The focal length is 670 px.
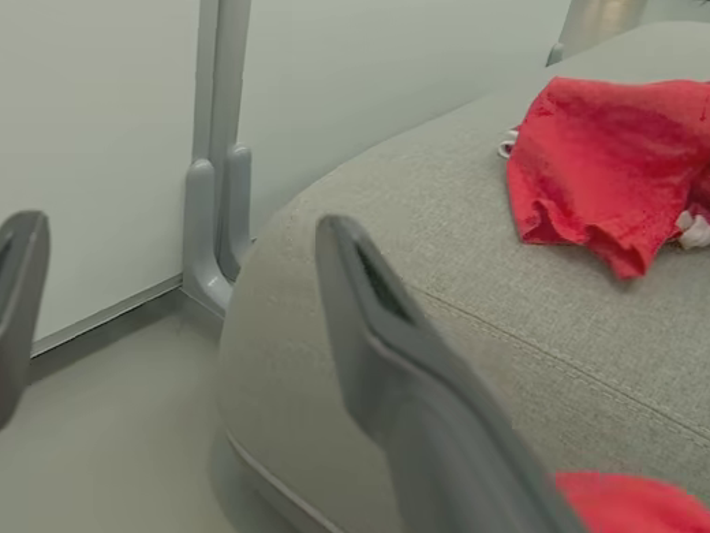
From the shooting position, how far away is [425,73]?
1111 mm

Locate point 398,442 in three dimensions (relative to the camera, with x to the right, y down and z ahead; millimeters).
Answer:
(4, 20, 84)

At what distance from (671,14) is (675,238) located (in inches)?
134.81

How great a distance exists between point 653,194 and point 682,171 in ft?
0.07

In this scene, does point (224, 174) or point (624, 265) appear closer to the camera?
point (624, 265)

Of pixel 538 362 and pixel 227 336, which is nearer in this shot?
pixel 538 362

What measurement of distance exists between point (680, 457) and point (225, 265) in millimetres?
576

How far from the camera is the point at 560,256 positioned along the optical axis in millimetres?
481

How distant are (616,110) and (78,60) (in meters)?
0.43

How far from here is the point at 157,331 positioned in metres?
0.85

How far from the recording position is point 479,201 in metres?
0.52

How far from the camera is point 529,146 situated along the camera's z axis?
0.54m

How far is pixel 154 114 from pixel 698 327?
1.637 ft

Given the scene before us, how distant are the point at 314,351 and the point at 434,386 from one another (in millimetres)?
416

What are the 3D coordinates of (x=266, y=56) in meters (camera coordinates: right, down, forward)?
(-0.100, -0.251, 0.787)

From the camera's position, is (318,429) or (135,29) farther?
(135,29)

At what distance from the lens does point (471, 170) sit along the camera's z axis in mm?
562

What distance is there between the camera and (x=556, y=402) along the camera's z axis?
0.43 meters

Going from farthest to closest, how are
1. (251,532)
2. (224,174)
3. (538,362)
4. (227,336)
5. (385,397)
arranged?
1. (224,174)
2. (251,532)
3. (227,336)
4. (538,362)
5. (385,397)

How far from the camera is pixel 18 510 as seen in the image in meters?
0.60

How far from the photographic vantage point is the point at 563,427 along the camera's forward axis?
0.42m

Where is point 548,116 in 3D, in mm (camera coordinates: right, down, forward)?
(141, -114, 548)

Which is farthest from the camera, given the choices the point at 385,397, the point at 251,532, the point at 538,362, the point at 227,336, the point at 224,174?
the point at 224,174
